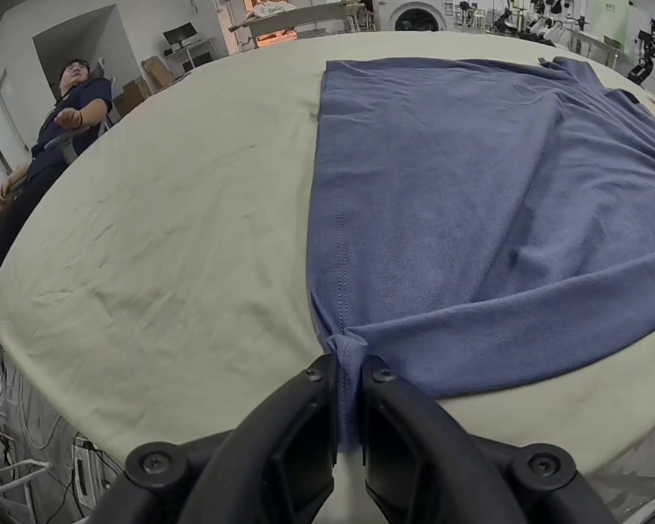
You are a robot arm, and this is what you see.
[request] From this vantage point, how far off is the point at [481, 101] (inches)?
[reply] Roughly 8.9 inches
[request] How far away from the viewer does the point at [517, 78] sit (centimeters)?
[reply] Roughly 26.3 centimeters
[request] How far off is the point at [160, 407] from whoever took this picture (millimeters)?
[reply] Roughly 119 millimeters
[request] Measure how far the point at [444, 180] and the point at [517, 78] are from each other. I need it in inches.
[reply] Roughly 12.9 inches
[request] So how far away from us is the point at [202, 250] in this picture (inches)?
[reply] Roughly 6.5 inches
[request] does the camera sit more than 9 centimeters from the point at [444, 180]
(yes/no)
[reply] Yes
